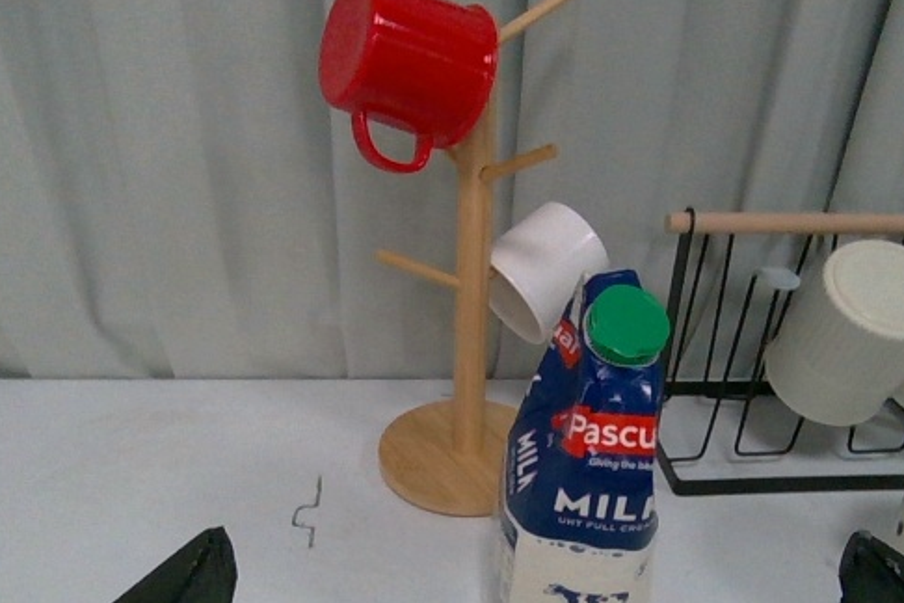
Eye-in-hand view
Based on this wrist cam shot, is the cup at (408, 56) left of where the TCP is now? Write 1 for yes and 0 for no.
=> 1
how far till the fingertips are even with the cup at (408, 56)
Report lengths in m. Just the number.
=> 0.302
